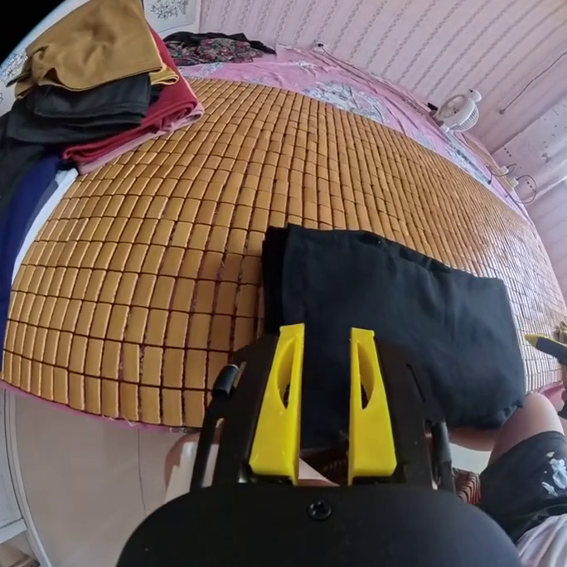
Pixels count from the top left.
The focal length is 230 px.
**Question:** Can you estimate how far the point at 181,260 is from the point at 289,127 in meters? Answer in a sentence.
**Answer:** The actual distance between the point at 289,127 and the point at 181,260 is close to 0.433m.

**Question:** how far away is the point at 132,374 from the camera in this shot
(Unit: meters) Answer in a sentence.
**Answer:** The estimated depth of the point at 132,374 from the camera is 0.217m.

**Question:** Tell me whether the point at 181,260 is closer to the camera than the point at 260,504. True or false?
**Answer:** false

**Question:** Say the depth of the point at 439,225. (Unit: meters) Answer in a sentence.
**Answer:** The range from the camera to the point at 439,225 is 0.497m.

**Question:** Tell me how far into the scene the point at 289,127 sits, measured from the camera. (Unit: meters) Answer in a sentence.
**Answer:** The picture puts the point at 289,127 at a depth of 0.513m.

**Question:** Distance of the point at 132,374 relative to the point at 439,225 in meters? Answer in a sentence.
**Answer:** The real-world distance between the point at 439,225 and the point at 132,374 is approximately 0.666m.

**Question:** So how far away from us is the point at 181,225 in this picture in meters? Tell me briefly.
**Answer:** The camera is separated from the point at 181,225 by 0.318m.

